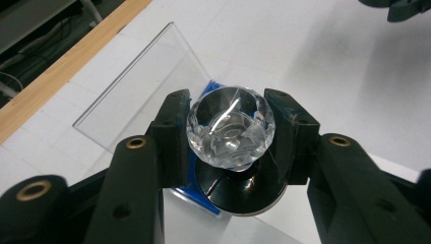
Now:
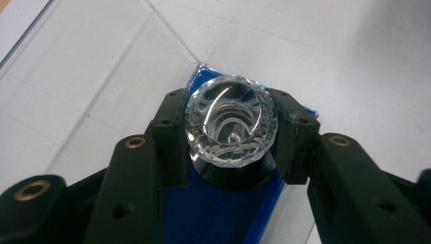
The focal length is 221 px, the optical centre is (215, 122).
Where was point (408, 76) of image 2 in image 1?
[329, 87]
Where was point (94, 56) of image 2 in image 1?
[147, 79]
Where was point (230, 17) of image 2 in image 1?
[229, 59]
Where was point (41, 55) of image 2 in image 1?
[114, 79]
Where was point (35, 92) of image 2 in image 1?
[108, 99]
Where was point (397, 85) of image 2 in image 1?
[324, 92]
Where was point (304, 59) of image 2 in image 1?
[271, 80]
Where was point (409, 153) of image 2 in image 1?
[330, 125]
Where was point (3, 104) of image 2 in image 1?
[88, 105]
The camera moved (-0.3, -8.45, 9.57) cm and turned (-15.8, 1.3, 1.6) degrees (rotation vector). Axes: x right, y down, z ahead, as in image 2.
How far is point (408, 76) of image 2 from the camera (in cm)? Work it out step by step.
Same point in image 1: (329, 87)
Lens distortion: small
Without the rotation = (329, 87) rotated by (15.8, -1.3, -1.6) degrees = (331, 17)
Parallax in x = 331 - 408 = -77 px
Pixels from centre = 331 - 215 = 116 px
Depth = (focal length * move right - pixels from centre * move ahead) / parallax = (221 * (-0.3) - 116 * 9.57) / (-77) = (-66.3 - 1110.12) / (-77) = -1176.42 / (-77) = 15.3 cm
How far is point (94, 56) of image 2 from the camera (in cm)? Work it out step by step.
Same point in image 1: (147, 79)
Lens distortion: small
Without the rotation = (147, 79) rotated by (15.8, -1.3, -1.6) degrees = (132, 12)
Parallax in y = 12 - 56 = -44 px
Pixels from centre = 12 - 122 = -110 px
Depth = (focal length * move down - pixels from centre * move ahead) / parallax = (221 * (-8.45) - (-110) * 9.57) / (-44) = (-1867.45 - (-1052.7)) / (-44) = -814.75 / (-44) = 18.5 cm
